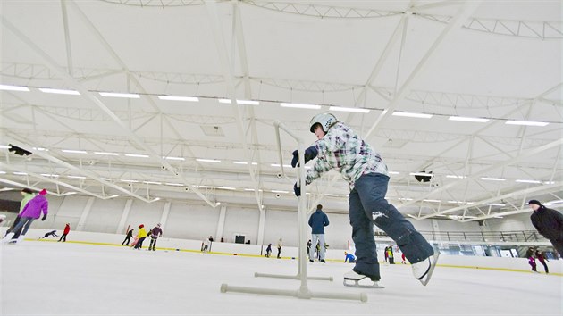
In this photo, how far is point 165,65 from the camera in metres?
8.23

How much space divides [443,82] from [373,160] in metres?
7.65

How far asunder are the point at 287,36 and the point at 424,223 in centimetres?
2487

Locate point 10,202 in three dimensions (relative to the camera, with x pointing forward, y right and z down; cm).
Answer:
(2459, -2627, 428)

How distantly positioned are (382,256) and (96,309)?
2561cm

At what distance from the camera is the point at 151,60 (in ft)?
26.2

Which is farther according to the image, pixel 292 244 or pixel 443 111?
pixel 292 244

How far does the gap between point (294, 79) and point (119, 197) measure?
2304 cm

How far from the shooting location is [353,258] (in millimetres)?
16500

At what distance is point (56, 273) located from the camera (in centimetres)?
180

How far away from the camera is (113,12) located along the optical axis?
6.43 metres

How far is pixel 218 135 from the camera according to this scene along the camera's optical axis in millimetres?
12516

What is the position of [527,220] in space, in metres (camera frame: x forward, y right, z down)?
(22.20, 21.53, 5.51)

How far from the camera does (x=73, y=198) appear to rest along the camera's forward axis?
2400 cm

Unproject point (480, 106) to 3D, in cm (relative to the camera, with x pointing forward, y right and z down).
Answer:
(879, 688, -178)

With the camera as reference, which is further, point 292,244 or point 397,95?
point 292,244

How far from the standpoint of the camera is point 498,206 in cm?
2353

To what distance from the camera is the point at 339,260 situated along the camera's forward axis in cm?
1875

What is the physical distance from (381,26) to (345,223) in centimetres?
1934

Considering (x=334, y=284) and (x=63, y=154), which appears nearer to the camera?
(x=334, y=284)

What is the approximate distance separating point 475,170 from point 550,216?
482 inches

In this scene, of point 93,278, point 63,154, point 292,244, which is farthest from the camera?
point 292,244

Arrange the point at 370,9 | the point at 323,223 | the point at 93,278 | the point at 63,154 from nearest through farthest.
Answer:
the point at 93,278, the point at 370,9, the point at 323,223, the point at 63,154
